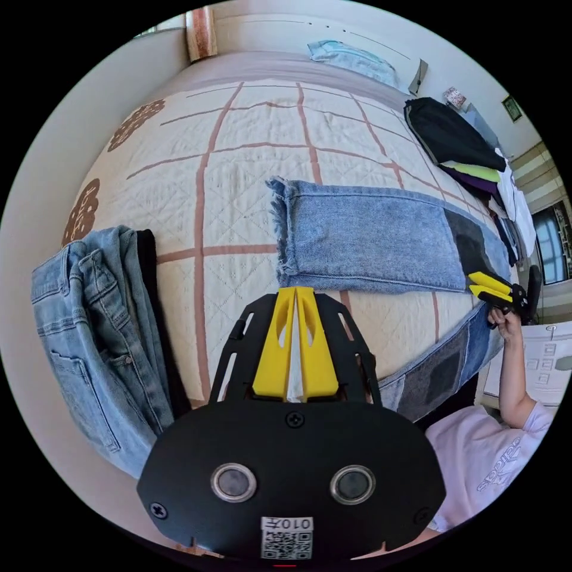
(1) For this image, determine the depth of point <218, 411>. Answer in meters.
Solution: 0.05 meters
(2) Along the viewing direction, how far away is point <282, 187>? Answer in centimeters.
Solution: 22 centimeters
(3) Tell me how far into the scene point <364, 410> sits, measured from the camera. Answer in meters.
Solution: 0.05 meters
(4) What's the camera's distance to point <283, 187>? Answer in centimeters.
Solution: 22 centimeters
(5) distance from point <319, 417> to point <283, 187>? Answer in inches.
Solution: 10 inches
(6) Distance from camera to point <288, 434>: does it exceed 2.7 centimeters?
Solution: Yes
